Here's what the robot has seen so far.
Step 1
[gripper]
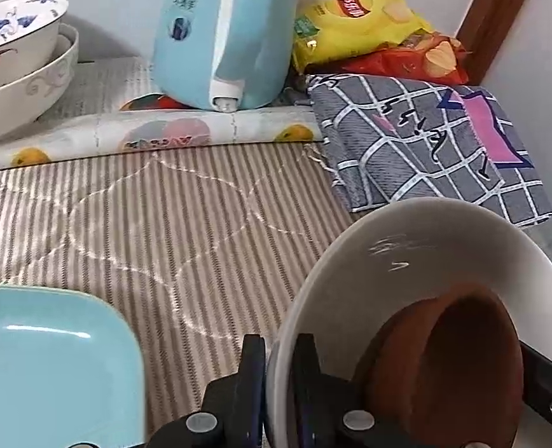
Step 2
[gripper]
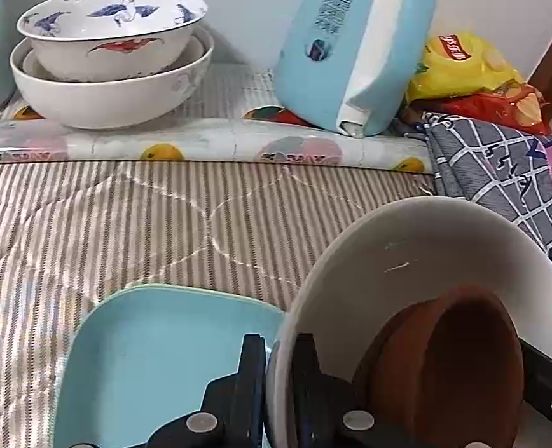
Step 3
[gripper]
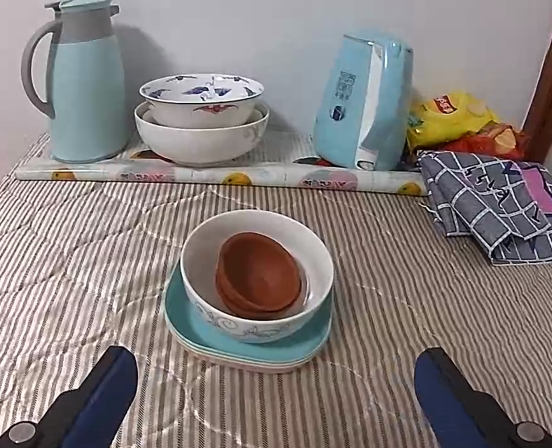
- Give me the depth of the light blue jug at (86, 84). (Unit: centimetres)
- 46.9 cm
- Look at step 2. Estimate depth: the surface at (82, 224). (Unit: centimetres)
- 27.2 cm
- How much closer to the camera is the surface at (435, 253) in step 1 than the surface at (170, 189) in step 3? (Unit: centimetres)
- 37.1 cm
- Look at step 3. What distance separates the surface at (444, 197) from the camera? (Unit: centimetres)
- 49.4 cm
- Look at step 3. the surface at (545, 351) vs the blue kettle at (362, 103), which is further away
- The blue kettle at (362, 103)
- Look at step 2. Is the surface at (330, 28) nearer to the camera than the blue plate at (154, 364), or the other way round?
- The blue plate at (154, 364)
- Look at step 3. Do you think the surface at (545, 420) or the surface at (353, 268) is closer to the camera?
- The surface at (545, 420)
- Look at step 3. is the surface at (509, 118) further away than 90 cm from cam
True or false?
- False
